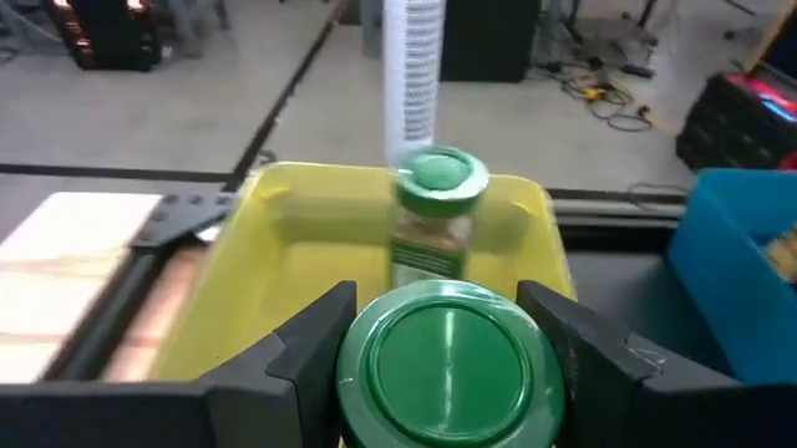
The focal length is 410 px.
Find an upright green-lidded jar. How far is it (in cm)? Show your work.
Pixel: (438, 372)
Edges: (336, 363), (558, 363)
Span in pixels = 558 − 336 = 222 px
Real span ≈ 4.5 cm
Depth = focal length × real span ÷ span in pixels = 410 × 4.5 ÷ 222 = 8.3 cm
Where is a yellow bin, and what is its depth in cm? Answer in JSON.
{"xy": [299, 237], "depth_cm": 30.2}
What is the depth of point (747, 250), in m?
0.23
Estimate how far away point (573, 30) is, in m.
2.90
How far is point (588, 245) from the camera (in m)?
0.32
